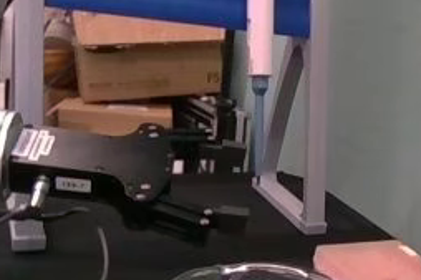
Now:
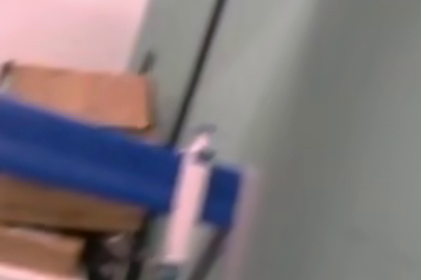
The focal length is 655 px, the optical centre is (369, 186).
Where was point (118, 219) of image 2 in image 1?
[200, 80]
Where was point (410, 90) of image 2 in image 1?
out of view
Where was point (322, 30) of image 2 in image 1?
out of view
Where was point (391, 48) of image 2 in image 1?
out of view
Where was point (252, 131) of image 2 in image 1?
out of view
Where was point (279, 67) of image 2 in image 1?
out of view
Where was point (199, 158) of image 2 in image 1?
out of view
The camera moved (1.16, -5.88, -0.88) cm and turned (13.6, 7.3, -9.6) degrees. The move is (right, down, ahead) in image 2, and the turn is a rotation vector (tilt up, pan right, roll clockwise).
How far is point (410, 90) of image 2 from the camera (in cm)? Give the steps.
Match in image 1: out of view, so can't triangulate
Depth ≈ 113.4 cm
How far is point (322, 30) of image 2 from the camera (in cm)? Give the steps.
Match in image 1: out of view, so can't triangulate
Depth ≈ 142.2 cm
